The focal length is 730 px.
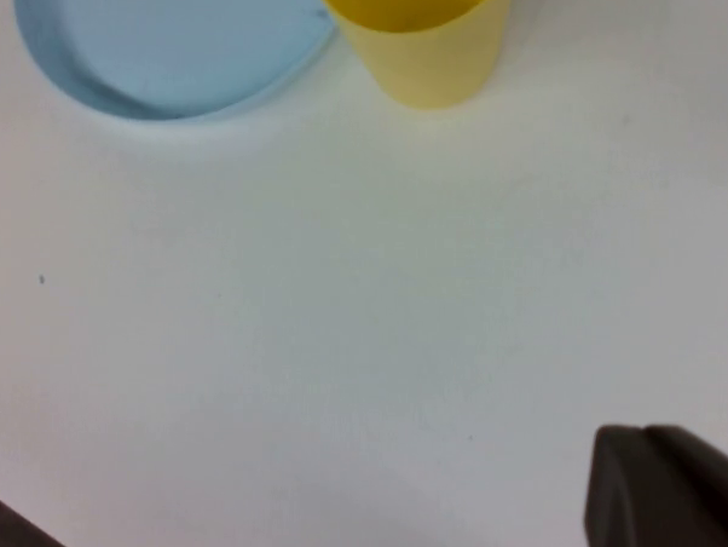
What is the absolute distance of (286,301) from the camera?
0.335m

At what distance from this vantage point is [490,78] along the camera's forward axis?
334 millimetres

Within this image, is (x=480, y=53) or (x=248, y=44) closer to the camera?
(x=480, y=53)

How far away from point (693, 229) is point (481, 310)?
9.2 centimetres

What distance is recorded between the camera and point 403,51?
10.65 inches

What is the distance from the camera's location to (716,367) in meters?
0.298

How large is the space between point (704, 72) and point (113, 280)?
0.284 meters

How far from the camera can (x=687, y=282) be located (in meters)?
0.304

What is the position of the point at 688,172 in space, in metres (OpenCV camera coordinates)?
(0.136, -0.042, 0.312)

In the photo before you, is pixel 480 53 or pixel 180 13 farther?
pixel 180 13

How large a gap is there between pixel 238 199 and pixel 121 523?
0.517ft

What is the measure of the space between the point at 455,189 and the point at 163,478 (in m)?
0.185

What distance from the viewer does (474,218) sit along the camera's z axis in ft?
1.066

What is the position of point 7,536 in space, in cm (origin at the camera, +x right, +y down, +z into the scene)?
(-16.9, 12.5, 34.6)

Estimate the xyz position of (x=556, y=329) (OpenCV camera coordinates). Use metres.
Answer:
(0.081, 0.024, 0.310)

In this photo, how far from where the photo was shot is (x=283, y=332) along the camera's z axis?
1.090 feet

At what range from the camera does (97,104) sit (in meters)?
0.364

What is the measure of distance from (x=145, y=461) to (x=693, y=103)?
0.288m

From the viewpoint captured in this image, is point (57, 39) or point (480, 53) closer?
point (480, 53)

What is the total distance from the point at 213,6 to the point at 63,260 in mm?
147

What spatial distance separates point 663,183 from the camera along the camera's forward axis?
1.026 ft
